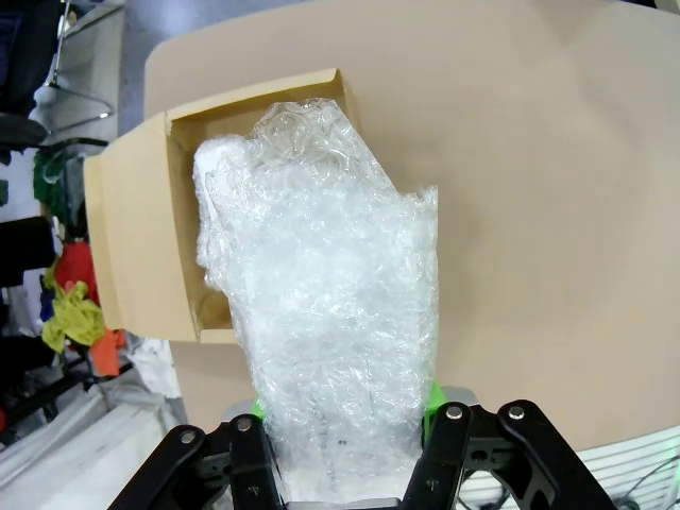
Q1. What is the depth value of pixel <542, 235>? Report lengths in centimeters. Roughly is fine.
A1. Approximately 39 centimeters.

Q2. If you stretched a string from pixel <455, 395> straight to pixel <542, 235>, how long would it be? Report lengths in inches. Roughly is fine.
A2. Approximately 13 inches.

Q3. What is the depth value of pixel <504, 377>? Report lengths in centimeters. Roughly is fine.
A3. Approximately 42 centimeters.

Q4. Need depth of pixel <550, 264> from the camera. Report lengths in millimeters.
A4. Approximately 391 millimeters.

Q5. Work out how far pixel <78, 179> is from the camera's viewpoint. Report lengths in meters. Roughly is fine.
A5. Approximately 1.26 meters.

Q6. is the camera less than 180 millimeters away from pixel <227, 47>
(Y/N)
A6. N.

